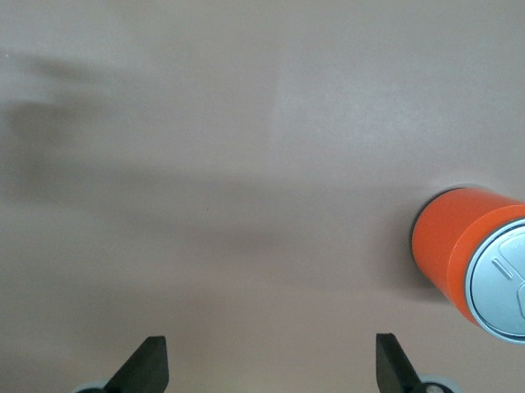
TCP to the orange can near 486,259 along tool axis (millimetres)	257
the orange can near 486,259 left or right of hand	right
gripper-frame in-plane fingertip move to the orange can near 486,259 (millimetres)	right 243 and down 30
